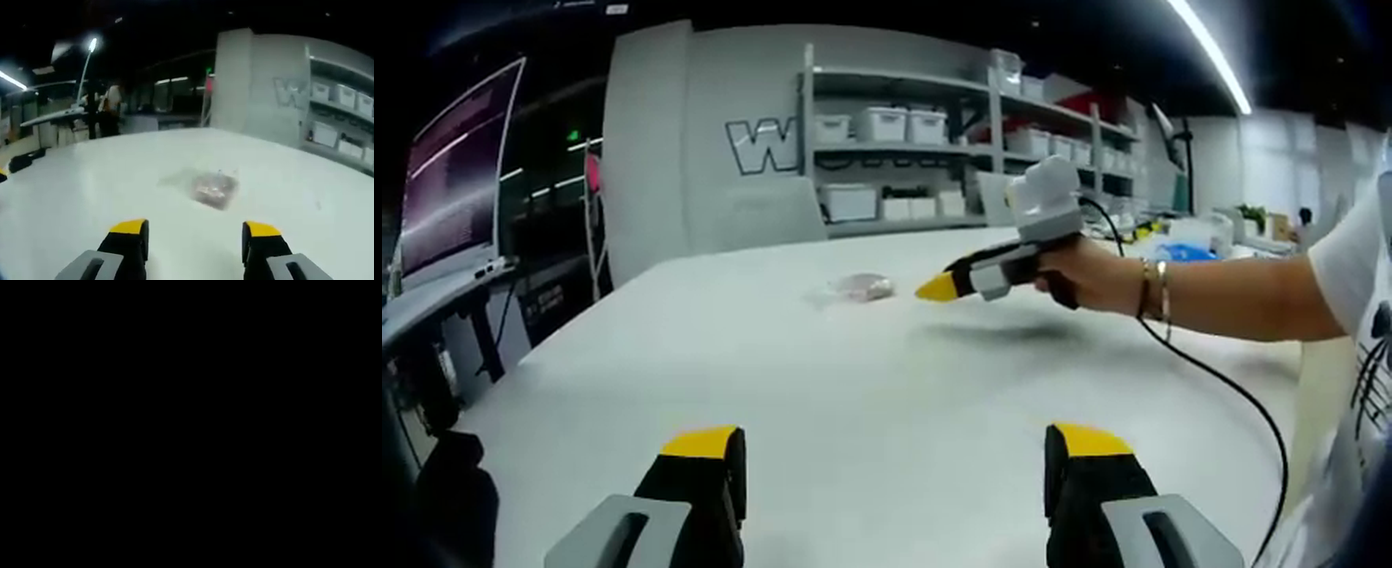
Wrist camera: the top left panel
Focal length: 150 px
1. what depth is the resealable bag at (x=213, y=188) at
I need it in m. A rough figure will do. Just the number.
0.22
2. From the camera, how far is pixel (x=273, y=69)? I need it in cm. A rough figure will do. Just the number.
204
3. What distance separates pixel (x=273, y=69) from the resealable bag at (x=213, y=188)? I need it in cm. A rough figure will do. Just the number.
271
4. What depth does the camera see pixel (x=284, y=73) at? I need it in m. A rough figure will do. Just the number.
1.91
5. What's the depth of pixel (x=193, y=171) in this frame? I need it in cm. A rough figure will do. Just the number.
31
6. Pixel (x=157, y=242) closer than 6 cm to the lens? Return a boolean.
False
